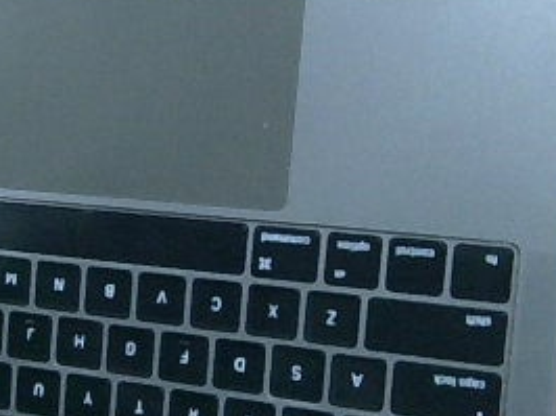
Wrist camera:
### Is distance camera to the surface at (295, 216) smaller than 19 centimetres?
no

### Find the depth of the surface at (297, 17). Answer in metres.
about 0.307 metres

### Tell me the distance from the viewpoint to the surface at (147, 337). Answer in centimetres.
about 31.6 centimetres

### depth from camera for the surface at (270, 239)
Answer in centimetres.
about 30.7 centimetres

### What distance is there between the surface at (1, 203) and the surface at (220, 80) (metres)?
about 0.089 metres

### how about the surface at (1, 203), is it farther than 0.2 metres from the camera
yes

